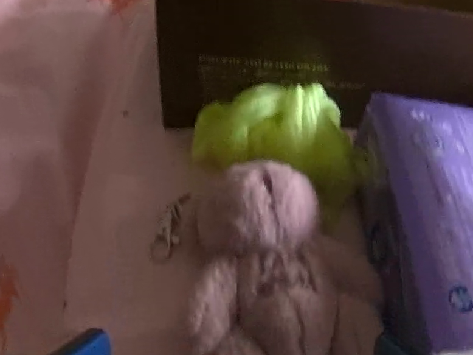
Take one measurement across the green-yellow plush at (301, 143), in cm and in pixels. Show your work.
Actual span: about 9.1 cm
Opposite edges: (214, 103), (358, 169)
Apparent span = sqrt((358 - 214)^2 + (169 - 103)^2) = 158 px
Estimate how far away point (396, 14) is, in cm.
21.3
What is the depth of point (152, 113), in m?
0.298
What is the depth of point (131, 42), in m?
0.356
